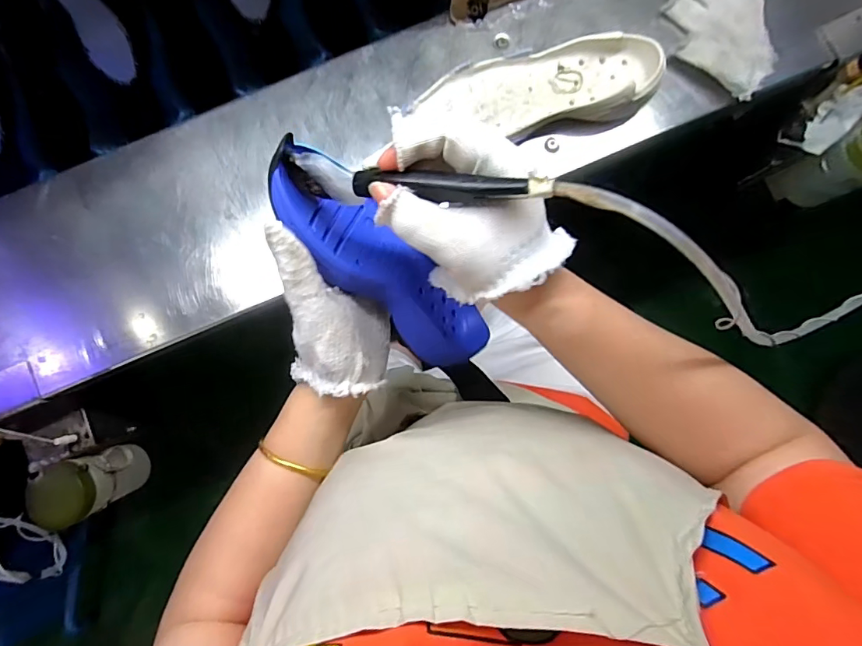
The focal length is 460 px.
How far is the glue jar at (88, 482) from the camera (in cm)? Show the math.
Opposite edges: (27, 513), (147, 453)
Actual size ≈ 17.6 cm
Apparent size = √((147 - 27)² + (513 - 453)²) = 134 px
Distance = focal length × actual size / apparent size = 460 × 17.6 / 134 = 60.4 cm
